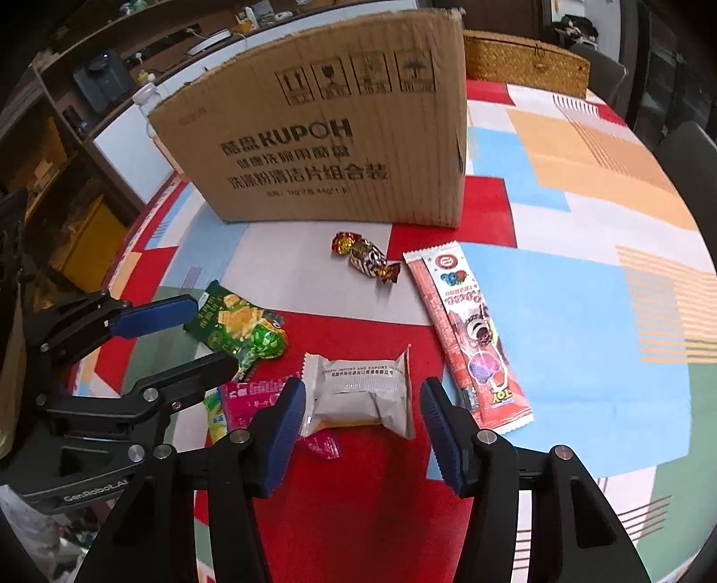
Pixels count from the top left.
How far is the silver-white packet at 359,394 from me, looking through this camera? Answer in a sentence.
From the lens, the silver-white packet at 359,394 is about 125 mm away.

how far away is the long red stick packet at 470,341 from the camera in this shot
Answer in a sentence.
From the lens, the long red stick packet at 470,341 is about 144 mm away.

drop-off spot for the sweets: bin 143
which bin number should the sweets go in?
they should go in bin 143.

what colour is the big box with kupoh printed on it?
it's brown.

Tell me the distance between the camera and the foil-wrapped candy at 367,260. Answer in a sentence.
The depth of the foil-wrapped candy at 367,260 is 176 mm.

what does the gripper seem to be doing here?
it seems to be picking up small wrapped snacks from the table.

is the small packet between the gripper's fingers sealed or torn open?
it looks sealed.

